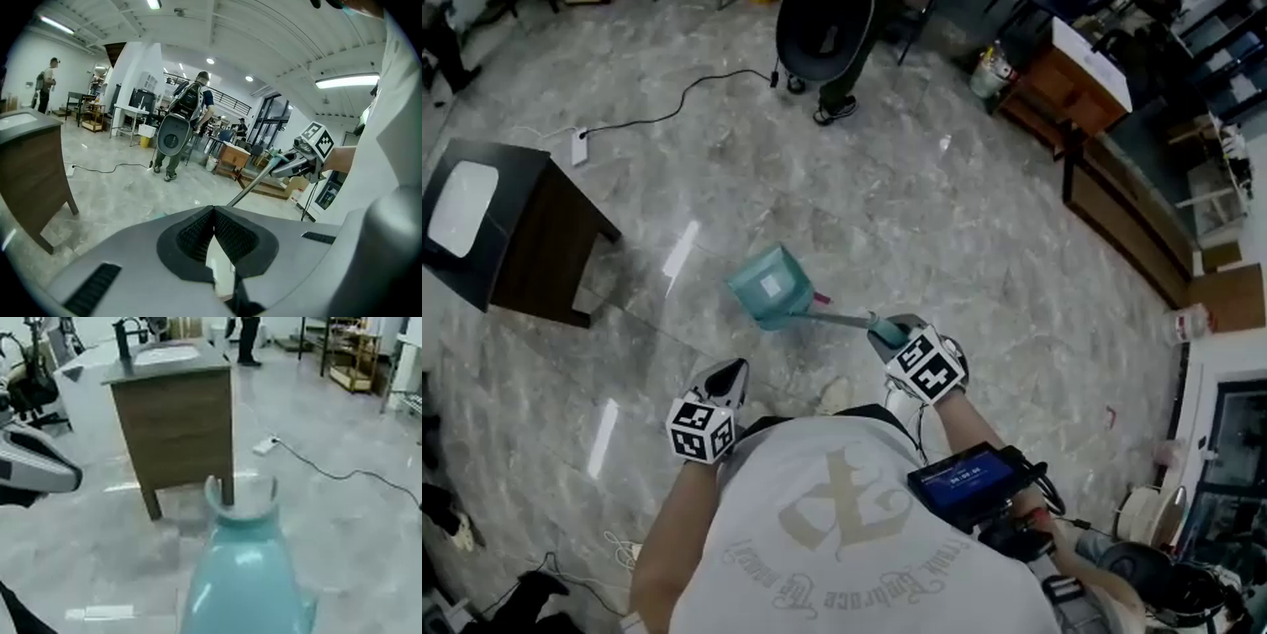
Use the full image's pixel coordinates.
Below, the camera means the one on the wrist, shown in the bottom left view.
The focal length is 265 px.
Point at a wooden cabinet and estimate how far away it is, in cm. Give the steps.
Position in the image: (175, 435)
Endpoints: (121, 433), (233, 426)
Apparent size = sqrt((233 - 121)**2 + (433 - 426)**2) = 112 px
Actual size ~ 47.8 cm
Depth = focal length * actual size / apparent size = 265 * 47.8 / 112 = 113.1 cm
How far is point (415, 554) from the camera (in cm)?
121.2
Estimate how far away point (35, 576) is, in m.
1.104
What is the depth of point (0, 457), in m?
0.189
